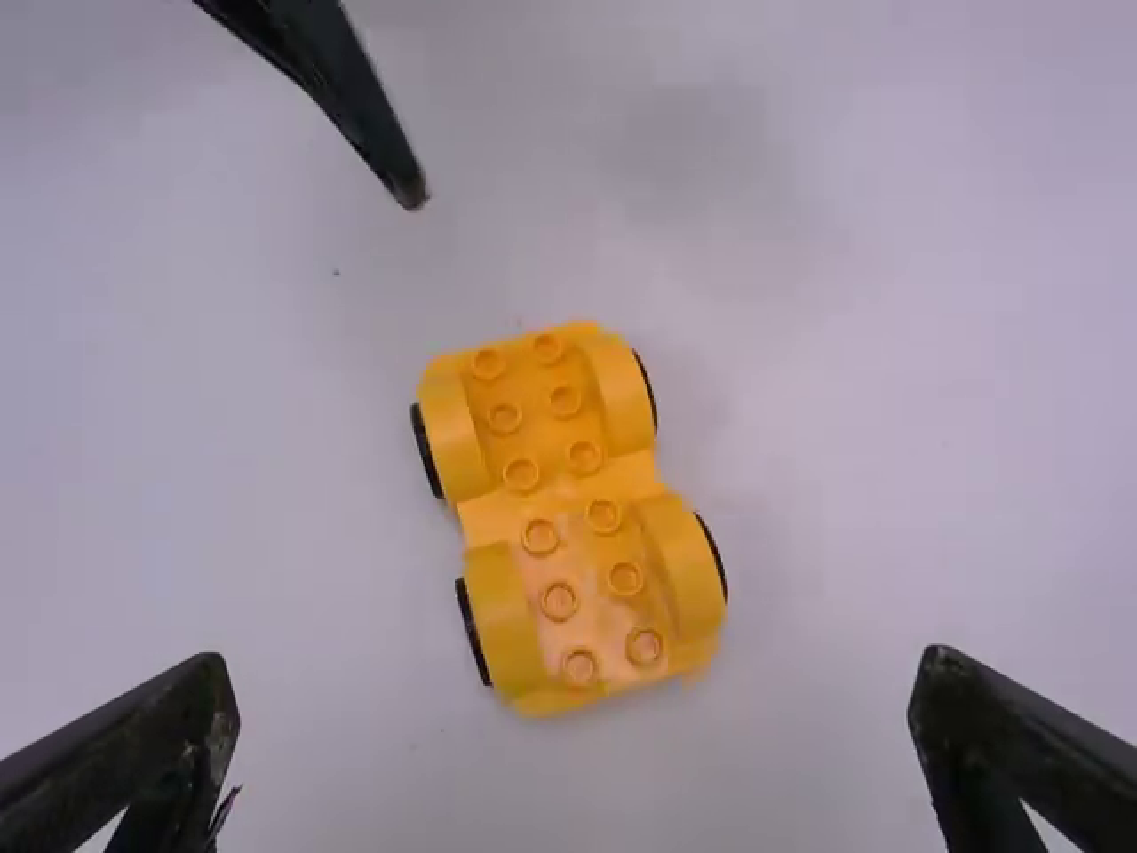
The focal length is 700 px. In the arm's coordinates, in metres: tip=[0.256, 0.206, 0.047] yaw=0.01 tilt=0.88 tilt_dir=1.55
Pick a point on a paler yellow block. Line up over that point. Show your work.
Paler yellow block: pixel (594, 585)
Where the gripper would land: (566, 714)
Error right in the image ≈ 0.006 m
Error up in the image ≈ 0.028 m
Image right, in the arm's axes = (cos(yaw), sin(yaw)) = (cos(0.01), sin(0.01)) = (1.000, 0.010)
Image up, in the arm's axes = (-sin(yaw), cos(yaw)) = (-0.010, 1.000)
Move = error right × image right + error up × image up = 0.006 × (1.000, 0.010) + 0.028 × (-0.010, 1.000) = (0.006, 0.028) m
Goal = tip + move = (0.256, 0.206) + (0.006, 0.028) = (0.262, 0.234) m
Distance to move = √(0.006² + 0.028²) = 0.029 m
Lined up to begin with (within 0.02 m)? 0.029 ≥ 0.02, so no
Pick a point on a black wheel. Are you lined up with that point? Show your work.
Black wheel: pixel (416, 413)
Where the gripper would land: (566, 714)
Error right in the image ≈ -0.039 m
Error up in the image ≈ 0.072 m
Image right, in the arm's axes = (cos(yaw), sin(yaw)) = (cos(0.01), sin(0.01)) = (1.000, 0.010)
Image up, in the arm's axes = (-sin(yaw), cos(yaw)) = (-0.010, 1.000)
Move = error right × image right + error up × image up = -0.039 × (1.000, 0.010) + 0.072 × (-0.010, 1.000) = (-0.040, 0.072) m
Goal = tip + move = (0.256, 0.206) + (-0.040, 0.072) = (0.216, 0.278) m
Distance to move = √((-0.040)² + 0.072²) = 0.082 m
Lined up (within 0.02 m)? 0.082 ≥ 0.02, so no
